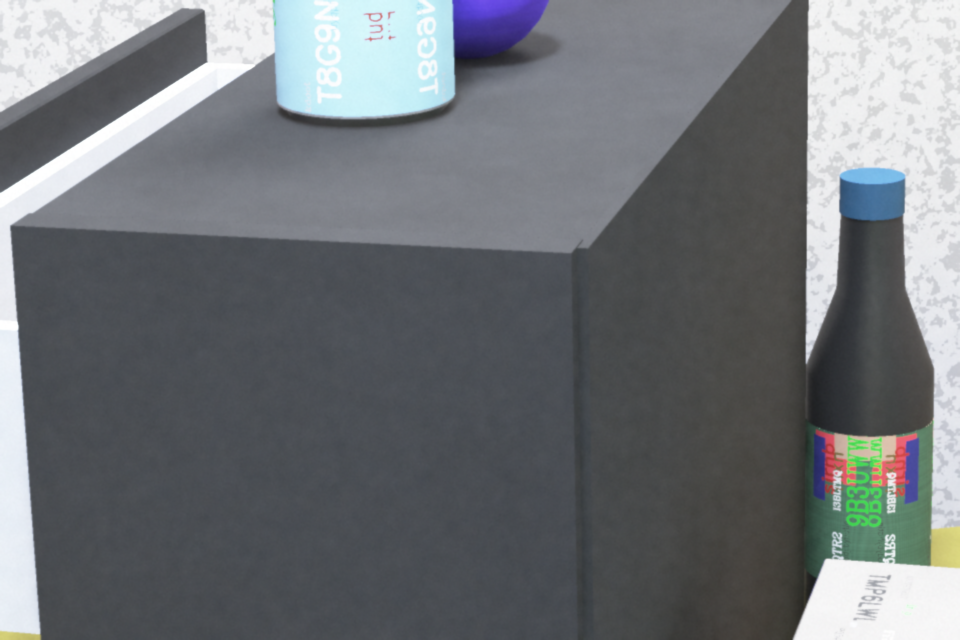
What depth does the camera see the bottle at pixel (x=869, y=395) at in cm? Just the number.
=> 138
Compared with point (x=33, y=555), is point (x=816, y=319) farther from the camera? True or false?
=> True
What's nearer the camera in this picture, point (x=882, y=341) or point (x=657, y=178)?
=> point (x=657, y=178)
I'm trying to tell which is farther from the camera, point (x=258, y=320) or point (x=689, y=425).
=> point (x=689, y=425)
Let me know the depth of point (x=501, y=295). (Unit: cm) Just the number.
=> 94
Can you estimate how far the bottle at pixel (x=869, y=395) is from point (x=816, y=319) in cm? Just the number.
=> 41
